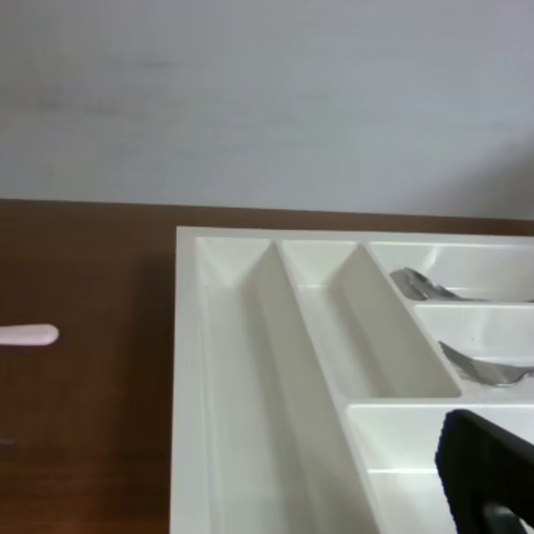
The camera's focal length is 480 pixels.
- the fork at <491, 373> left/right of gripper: right
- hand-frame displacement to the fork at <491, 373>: right: 21.4 cm, down: 16.3 cm, forward: 22.5 cm
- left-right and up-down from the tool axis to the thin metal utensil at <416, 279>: right: 19.0 cm, down: 13.7 cm
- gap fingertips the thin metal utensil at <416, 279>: 40.7 cm
